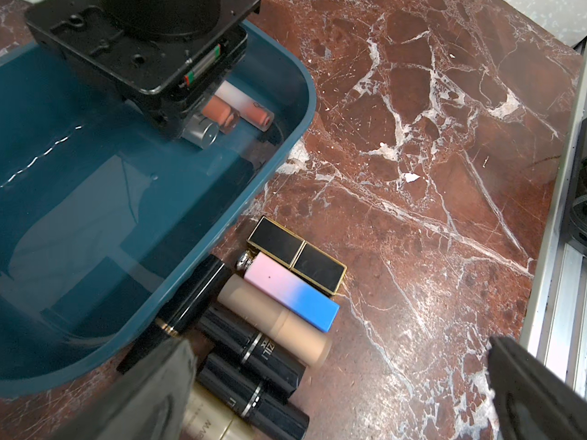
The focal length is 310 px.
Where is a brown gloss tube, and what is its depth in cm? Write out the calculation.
Location: (268, 316)
Opposite edges: (224, 285), (326, 357)
Apparent span = √((326 - 224)² + (357 - 285)²) = 125 px
True span ≈ 8.3 cm
Distance = focal length · true span / apparent span = 310 · 8.3 / 125 = 20.6 cm
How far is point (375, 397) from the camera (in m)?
0.222
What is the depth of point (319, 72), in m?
0.338
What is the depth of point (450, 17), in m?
0.449
